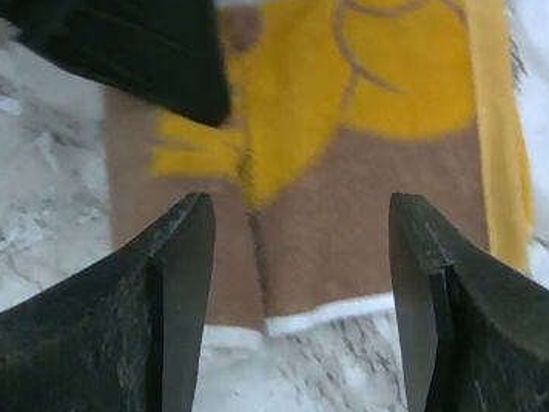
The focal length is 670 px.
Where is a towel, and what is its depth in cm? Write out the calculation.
Pixel: (370, 79)
Edge pixels: (111, 194), (521, 134)
Span in pixels = sqrt((521 - 111)^2 + (194 - 134)^2) = 414 px
Real span ≈ 17.0 cm
Depth = focal length * real span / span in pixels = 670 * 17.0 / 414 = 27.5 cm
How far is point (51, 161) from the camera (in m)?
0.268
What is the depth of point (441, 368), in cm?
9.1
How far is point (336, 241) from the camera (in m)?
0.271
